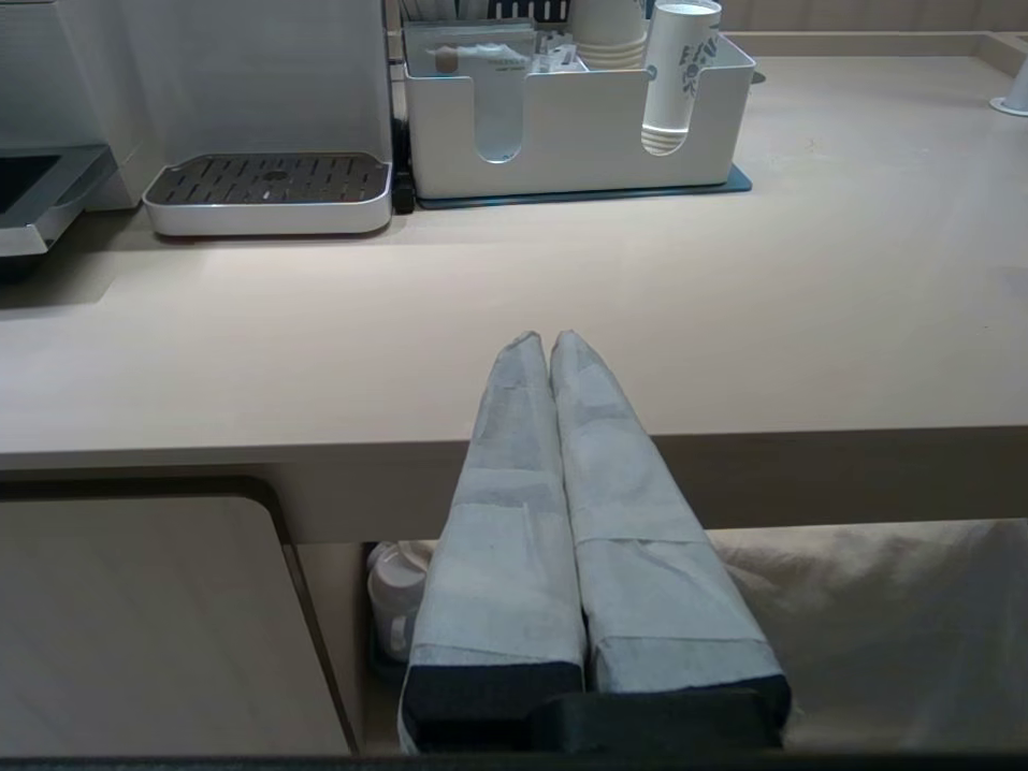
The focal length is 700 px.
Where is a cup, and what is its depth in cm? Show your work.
Position in the image: (675, 95)
Endpoints: (646, 59), (702, 67)
Span in pixels = √((702 − 646)² + (67 − 59)²) = 57 px
Physical span ≈ 4.5 cm
Distance = focal length × physical span / span in pixels = 700 × 4.5 / 57 = 55.3 cm
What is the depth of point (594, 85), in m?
0.543
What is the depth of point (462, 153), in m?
0.567
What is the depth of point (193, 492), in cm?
40.4
